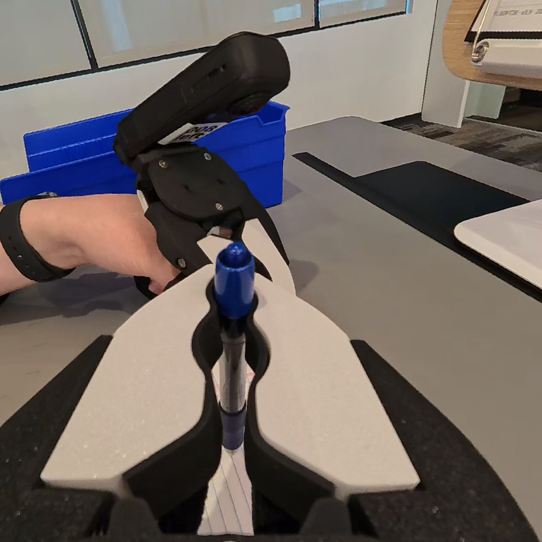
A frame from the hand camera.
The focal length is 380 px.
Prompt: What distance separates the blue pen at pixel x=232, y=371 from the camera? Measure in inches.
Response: Looks like 5 in.

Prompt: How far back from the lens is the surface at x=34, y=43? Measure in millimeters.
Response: The surface at x=34, y=43 sits about 2235 mm away.

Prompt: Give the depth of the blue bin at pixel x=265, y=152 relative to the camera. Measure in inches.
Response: Maybe 16 in.

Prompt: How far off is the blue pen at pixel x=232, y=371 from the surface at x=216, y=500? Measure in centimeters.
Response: It comes to 9 cm.

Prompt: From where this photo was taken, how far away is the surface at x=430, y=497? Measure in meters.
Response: About 0.06 m.

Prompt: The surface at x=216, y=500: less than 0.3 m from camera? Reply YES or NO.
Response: YES

